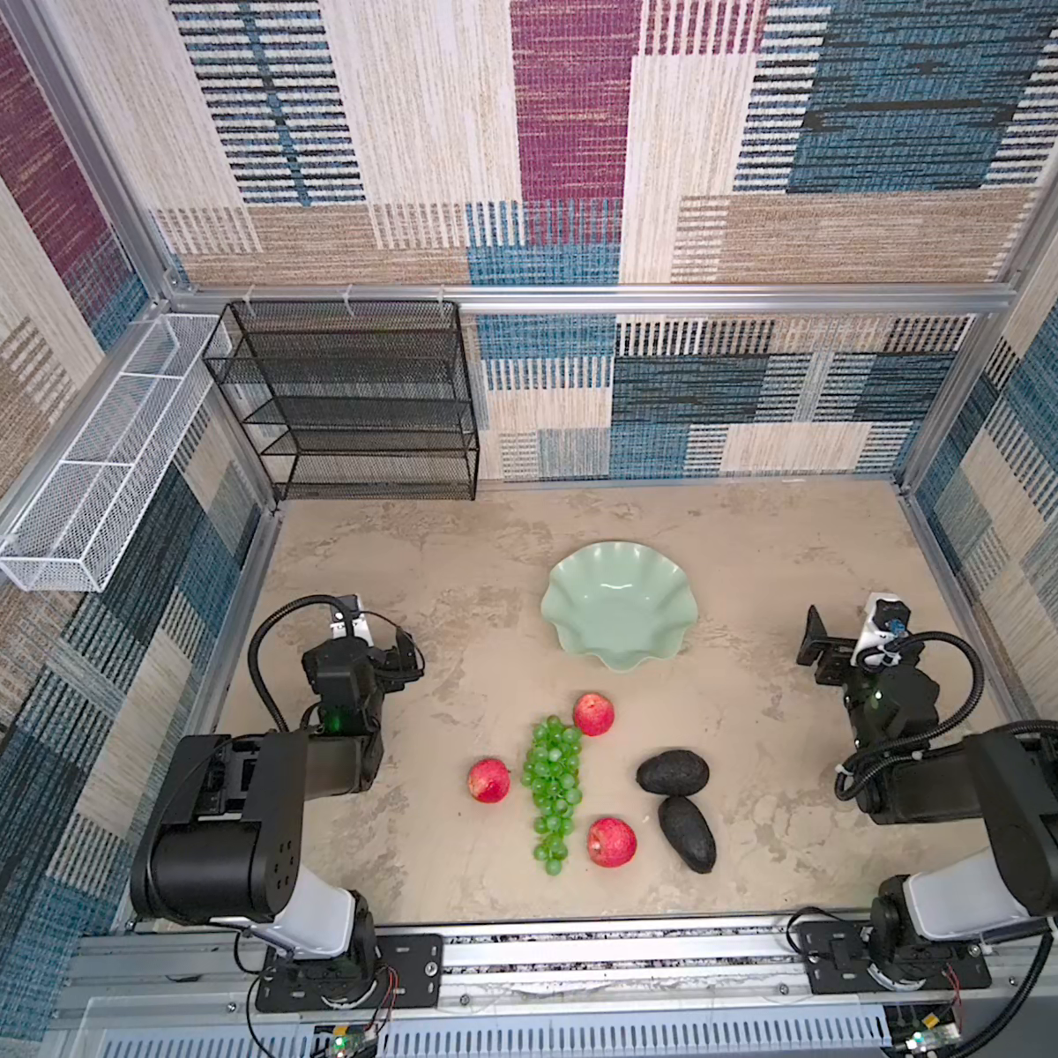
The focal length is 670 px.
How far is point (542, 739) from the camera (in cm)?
89.1
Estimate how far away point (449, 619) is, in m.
1.050
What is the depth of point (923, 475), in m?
1.235
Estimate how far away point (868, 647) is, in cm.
78.7
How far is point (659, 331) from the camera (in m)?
1.044
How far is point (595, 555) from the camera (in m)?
1.062
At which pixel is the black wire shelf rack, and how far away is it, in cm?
(339, 400), 112.9 cm
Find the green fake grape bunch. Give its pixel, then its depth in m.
(553, 769), 0.851 m
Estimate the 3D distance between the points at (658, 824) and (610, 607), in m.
0.337
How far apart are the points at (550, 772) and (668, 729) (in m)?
0.183
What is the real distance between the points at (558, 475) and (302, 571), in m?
0.485
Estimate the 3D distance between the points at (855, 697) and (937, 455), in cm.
61.4
